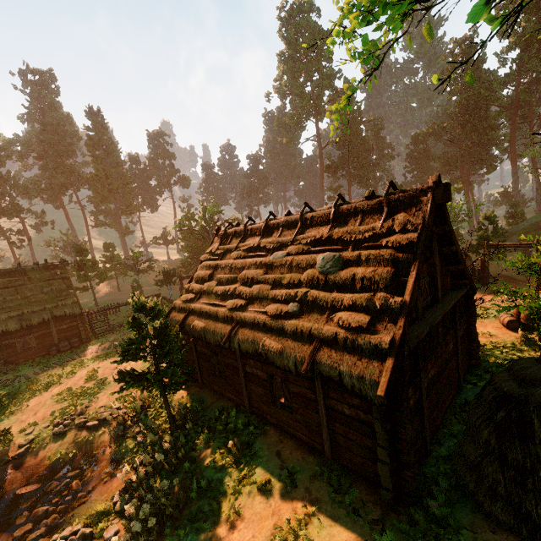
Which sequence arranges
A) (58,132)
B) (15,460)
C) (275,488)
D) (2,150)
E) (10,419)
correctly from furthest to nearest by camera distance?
(58,132) > (2,150) > (10,419) > (15,460) > (275,488)

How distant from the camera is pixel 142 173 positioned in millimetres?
62844

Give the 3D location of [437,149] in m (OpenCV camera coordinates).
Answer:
(45.13, -32.79, 73.12)

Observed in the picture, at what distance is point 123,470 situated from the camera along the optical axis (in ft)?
32.1

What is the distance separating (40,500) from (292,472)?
10725 mm

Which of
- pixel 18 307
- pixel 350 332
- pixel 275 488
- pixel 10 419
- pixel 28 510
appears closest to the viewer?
pixel 350 332

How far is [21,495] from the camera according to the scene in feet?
36.2

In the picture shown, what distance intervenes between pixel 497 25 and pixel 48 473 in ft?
63.6

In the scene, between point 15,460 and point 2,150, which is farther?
point 2,150

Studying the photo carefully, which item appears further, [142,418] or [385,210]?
[142,418]

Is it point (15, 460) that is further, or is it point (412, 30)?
point (412, 30)

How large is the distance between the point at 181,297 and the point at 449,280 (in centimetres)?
1277

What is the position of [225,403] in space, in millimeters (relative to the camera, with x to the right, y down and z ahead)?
(-2047, 6025, 12242)

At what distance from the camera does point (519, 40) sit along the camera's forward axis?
4175cm

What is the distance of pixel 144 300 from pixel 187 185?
6126cm

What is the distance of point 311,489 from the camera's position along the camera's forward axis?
752 cm

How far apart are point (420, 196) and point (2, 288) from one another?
3158cm

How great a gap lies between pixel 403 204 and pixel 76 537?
14178 millimetres

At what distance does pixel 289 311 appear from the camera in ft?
29.5

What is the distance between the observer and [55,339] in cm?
2364

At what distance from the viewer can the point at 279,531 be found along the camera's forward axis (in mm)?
6551

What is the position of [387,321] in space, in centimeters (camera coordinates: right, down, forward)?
(298, 130, 688)

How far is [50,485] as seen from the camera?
11062 mm
